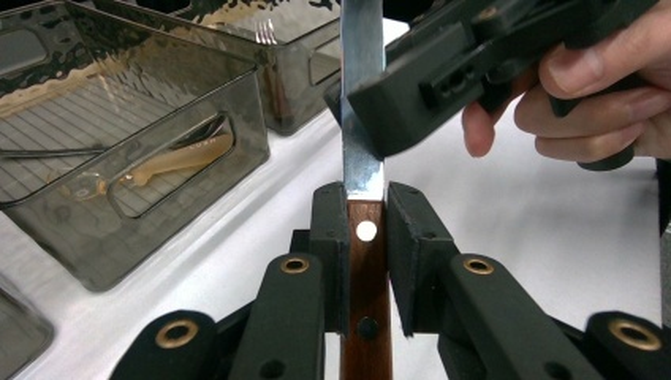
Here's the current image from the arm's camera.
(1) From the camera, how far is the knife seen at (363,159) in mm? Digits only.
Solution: 100
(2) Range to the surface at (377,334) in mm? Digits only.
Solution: 84
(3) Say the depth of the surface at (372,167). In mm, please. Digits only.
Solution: 99
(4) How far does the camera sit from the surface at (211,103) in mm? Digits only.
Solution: 202
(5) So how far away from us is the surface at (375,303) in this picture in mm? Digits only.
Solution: 87
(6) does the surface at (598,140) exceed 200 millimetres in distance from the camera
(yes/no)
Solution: No
